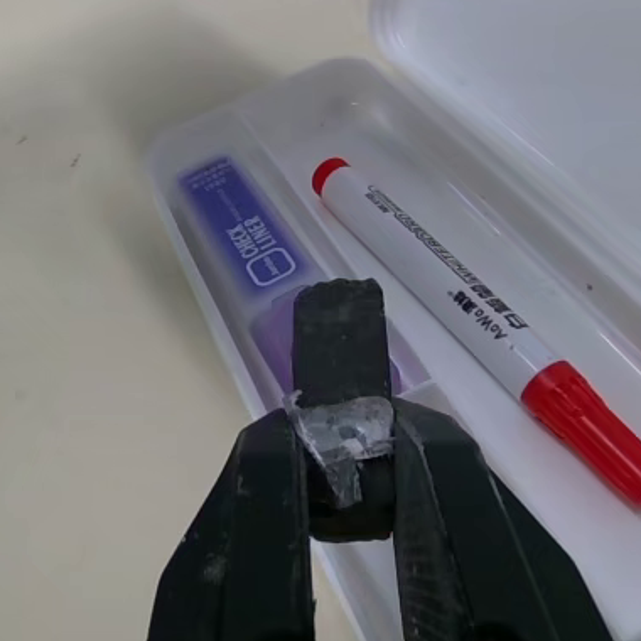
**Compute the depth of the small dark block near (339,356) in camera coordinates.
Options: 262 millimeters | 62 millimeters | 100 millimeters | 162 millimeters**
100 millimeters

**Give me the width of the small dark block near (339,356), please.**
14 millimeters

